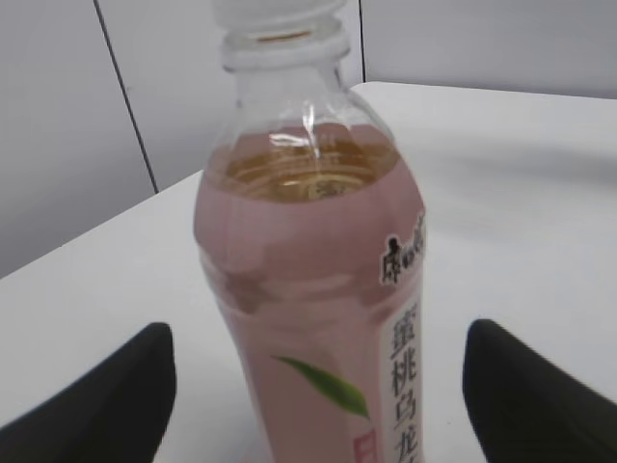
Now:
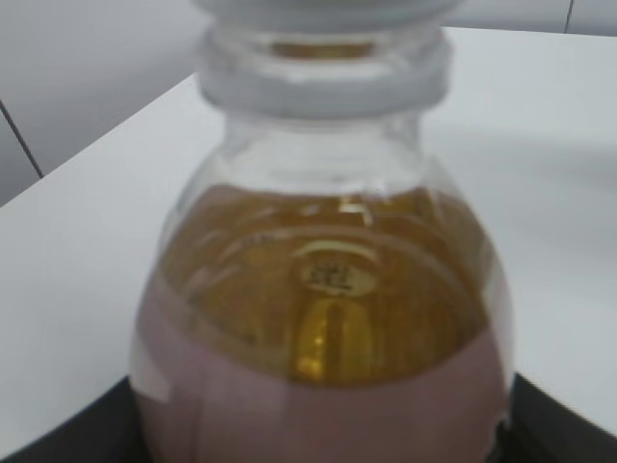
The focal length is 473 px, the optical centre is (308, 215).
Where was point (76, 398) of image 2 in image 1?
hidden
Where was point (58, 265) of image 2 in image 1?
[164, 252]
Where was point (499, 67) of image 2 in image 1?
[568, 127]
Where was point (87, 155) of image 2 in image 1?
[195, 176]
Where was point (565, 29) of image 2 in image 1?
out of view
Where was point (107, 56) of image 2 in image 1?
[220, 102]
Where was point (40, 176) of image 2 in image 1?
[154, 192]
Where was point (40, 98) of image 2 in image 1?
[165, 130]
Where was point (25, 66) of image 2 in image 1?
[158, 103]
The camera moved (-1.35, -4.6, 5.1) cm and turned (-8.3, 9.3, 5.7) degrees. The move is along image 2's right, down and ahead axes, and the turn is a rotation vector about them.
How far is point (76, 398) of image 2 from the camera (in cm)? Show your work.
In image 1: hidden, so can't triangulate
Depth by eye ≈ 25.4 cm
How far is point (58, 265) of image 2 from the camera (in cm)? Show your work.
In image 1: (164, 252)
Lens distortion: small
Without the rotation = (164, 252) rotated by (8.3, -9.3, -5.7) degrees = (77, 203)
Shift in y = 203 − 265 = -62 px
Pixels from centre = 203 − 215 = -12 px
Depth = (focal length × move down − pixels from centre × move ahead) / shift = (473 × (-4.6) − (-12) × 5.1) / (-62) = (-2175.8 − (-61.2)) / (-62) = -2114.6 / (-62) = 34.1 cm
